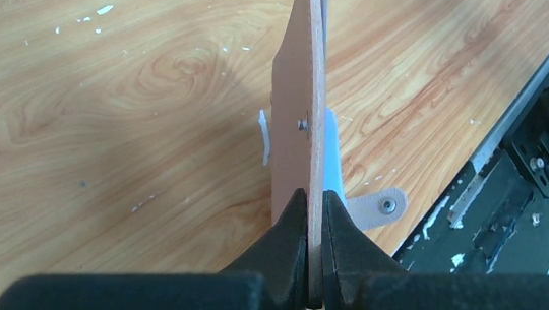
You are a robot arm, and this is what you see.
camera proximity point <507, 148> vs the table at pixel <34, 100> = table at pixel <34, 100>
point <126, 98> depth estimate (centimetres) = 22.6
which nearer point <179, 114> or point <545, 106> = point <179, 114>
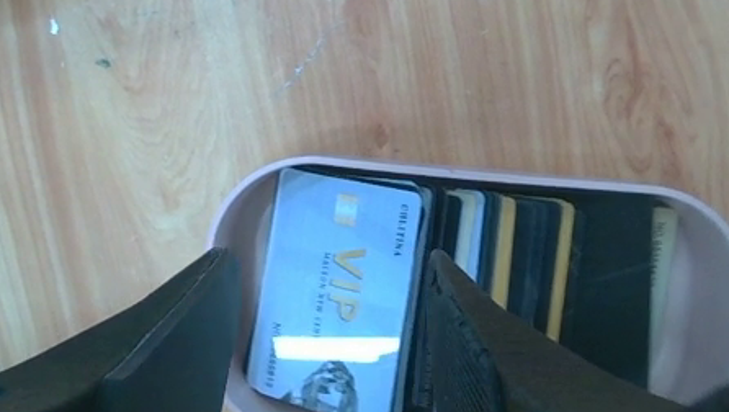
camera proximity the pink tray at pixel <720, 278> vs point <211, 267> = point <211, 267>
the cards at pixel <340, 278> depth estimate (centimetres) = 25.3
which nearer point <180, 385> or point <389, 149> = point <180, 385>
